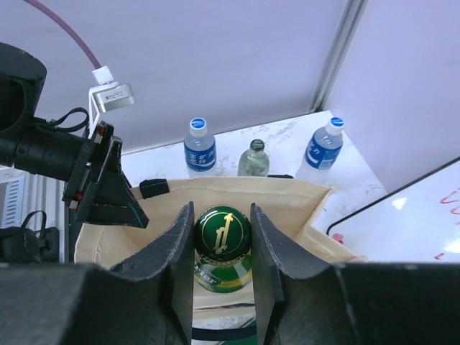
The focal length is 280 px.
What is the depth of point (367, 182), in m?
0.696
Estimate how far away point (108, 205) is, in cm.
32.4
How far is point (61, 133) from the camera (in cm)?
30.6
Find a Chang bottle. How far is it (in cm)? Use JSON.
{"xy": [223, 228], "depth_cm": 11.9}
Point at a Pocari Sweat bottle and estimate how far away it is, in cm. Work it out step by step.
Pixel: (325, 145)
Endpoints: (308, 143), (337, 156)
Span in the image = √((337 - 308)² + (156 - 143)²) = 32 px
Physical span ≈ 6.2 cm
Distance = focal length × physical span / span in the image = 280 × 6.2 / 32 = 54.2 cm
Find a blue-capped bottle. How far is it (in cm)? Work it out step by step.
Pixel: (200, 141)
Endpoints: (184, 148), (215, 146)
Span in the image = √((215 - 184)² + (148 - 146)²) = 31 px
Physical span ≈ 5.9 cm
Distance = focal length × physical span / span in the image = 280 × 5.9 / 31 = 53.3 cm
